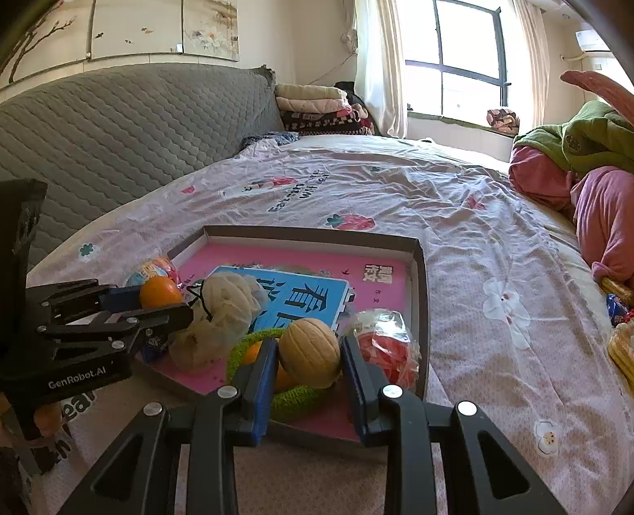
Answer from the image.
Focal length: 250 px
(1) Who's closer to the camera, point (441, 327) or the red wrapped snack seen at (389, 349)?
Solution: the red wrapped snack seen at (389, 349)
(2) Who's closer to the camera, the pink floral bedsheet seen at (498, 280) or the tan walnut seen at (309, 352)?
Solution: the tan walnut
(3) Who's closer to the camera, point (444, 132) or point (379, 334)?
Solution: point (379, 334)
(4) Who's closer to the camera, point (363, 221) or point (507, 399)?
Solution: point (507, 399)
